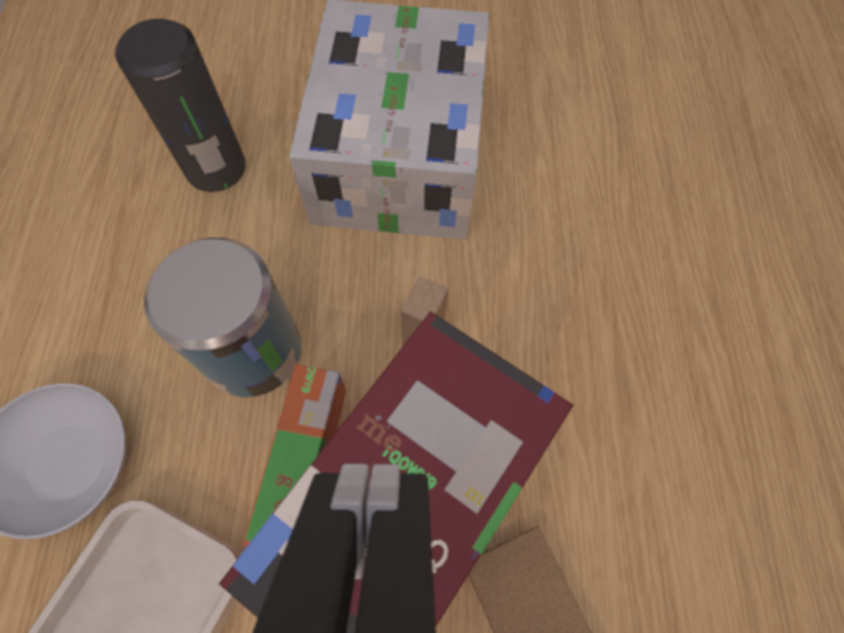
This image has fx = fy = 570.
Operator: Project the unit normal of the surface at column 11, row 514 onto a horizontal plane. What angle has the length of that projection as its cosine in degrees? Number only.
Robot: 49
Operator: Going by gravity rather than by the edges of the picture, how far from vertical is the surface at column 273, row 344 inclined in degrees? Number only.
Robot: 0
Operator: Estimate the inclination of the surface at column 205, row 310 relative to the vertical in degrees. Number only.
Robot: 90
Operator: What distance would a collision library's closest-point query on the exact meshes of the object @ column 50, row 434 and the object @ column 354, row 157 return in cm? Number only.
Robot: 19.9
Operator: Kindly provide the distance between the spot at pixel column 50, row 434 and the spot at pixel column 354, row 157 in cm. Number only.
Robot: 29.1
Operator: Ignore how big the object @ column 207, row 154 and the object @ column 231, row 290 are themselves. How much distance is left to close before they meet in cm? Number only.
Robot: 11.3
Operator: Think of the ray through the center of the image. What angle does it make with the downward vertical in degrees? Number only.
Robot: 23
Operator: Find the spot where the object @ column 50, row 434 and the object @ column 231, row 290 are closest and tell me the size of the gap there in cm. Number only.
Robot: 5.9
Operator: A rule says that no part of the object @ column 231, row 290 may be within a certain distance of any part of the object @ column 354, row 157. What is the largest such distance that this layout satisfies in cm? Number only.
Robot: 8.1
